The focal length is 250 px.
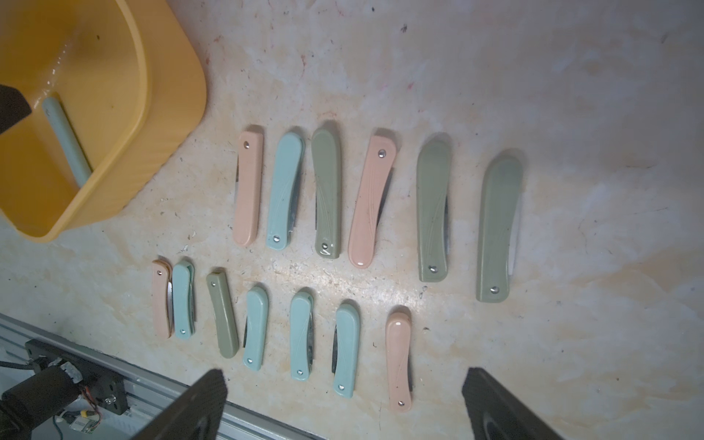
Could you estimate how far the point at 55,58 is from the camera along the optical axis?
9.62 inches

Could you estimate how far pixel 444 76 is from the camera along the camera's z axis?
0.554ft

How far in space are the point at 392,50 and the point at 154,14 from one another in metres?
0.17

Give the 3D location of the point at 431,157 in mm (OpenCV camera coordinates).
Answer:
(60, -50, 176)

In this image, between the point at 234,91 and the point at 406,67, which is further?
the point at 234,91

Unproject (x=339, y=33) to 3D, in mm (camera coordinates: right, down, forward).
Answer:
(-6, -136, 179)

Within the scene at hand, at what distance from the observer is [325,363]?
10.28 inches

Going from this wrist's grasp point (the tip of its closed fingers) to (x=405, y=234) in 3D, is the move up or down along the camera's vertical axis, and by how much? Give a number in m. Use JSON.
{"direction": "up", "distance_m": 0.049}

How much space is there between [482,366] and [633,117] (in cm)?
19.3

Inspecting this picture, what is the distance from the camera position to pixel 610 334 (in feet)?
0.59

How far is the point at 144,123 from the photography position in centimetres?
17.1

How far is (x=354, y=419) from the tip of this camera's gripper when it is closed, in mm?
223

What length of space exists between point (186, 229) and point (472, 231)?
0.28 meters

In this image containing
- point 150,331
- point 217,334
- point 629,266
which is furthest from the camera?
point 150,331

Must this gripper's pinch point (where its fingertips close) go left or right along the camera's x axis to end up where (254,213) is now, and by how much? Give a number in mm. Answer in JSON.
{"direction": "left", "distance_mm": 87}

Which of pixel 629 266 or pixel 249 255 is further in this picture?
pixel 249 255

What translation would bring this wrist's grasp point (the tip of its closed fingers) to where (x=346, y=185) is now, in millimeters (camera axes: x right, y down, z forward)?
(-1, -87, 111)

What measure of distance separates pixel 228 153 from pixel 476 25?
0.21 m

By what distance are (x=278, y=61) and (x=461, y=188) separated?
17.1cm

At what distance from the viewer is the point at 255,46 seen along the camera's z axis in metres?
0.20

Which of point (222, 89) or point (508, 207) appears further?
point (222, 89)

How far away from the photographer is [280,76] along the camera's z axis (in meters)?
0.20

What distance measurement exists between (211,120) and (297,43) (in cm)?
10.2

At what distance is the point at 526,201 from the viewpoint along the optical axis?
175 mm

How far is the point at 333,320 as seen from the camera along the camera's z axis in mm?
245

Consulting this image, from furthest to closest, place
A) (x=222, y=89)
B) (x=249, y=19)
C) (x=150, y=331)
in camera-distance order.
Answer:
(x=150, y=331), (x=222, y=89), (x=249, y=19)

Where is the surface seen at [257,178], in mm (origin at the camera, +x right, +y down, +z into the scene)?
(-80, -45, 220)
